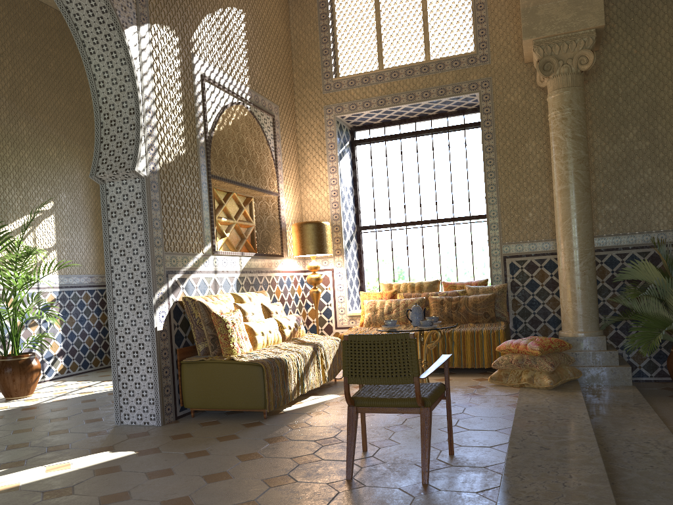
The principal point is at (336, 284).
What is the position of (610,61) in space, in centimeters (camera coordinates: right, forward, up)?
(469, 995, 382)

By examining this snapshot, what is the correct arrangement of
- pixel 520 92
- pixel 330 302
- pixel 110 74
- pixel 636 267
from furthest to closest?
pixel 330 302
pixel 520 92
pixel 636 267
pixel 110 74

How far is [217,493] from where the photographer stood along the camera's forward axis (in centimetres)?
472

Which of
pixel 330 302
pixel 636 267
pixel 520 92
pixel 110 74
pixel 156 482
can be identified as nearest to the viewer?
pixel 156 482

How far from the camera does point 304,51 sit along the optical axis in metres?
11.8

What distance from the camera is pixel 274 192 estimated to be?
10705 millimetres

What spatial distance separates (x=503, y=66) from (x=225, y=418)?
309 inches

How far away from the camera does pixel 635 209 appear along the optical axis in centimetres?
988

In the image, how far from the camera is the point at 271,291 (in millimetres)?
10395

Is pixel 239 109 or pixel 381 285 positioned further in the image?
pixel 381 285

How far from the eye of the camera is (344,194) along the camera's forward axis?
11.9 m

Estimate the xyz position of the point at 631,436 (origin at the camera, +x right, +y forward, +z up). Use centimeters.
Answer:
(315, 621, -161)

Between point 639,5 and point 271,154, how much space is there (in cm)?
676

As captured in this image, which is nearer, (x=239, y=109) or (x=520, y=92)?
(x=239, y=109)

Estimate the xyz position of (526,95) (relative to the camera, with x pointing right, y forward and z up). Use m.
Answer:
(3.40, 10.43, 3.39)

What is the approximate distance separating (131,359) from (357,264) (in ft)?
20.1

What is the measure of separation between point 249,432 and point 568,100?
281 inches

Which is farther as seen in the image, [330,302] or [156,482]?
[330,302]

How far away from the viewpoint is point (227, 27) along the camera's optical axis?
946 centimetres

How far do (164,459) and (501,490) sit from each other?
3272 mm

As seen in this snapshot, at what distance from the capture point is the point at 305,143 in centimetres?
1187

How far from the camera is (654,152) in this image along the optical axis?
9764mm

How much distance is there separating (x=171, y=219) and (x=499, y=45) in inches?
268
